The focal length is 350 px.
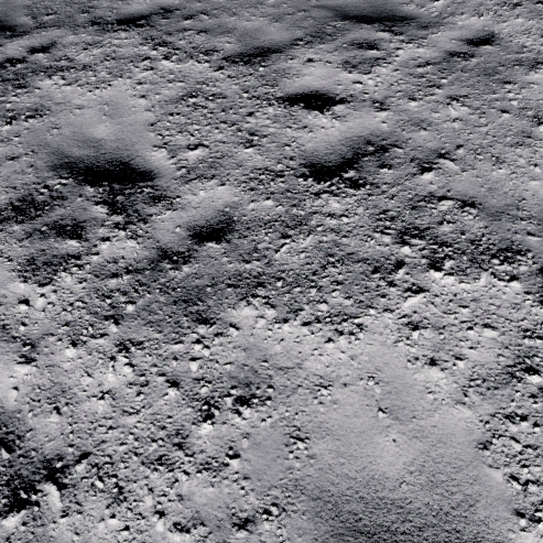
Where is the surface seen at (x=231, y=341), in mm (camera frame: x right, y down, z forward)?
(-311, 526, 2746)

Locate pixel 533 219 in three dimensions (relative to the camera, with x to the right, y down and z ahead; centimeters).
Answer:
(220, -45, 306)

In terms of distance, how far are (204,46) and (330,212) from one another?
123 inches

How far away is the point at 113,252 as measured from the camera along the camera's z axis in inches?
124

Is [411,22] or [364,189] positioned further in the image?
[411,22]

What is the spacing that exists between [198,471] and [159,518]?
34cm

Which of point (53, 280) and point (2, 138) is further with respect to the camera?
point (2, 138)

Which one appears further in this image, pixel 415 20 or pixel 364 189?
pixel 415 20

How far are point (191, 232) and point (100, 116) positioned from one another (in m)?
2.09

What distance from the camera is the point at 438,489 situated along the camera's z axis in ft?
7.66

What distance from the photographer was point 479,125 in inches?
142

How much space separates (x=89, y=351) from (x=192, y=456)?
1123 mm

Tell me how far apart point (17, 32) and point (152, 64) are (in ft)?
8.28

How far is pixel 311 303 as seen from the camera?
2842 mm

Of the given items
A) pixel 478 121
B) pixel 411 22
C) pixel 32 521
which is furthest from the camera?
pixel 411 22

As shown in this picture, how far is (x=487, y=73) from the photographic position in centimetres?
396

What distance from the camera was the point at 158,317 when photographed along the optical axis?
2.86 metres

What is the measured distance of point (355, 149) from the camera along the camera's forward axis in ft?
11.7

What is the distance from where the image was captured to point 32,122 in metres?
3.94

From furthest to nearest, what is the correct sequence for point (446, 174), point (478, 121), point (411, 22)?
point (411, 22)
point (478, 121)
point (446, 174)

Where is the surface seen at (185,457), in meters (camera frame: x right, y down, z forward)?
(-0.58, 1.23, 2.46)

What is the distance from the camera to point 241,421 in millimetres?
2527

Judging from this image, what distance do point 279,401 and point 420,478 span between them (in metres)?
0.96
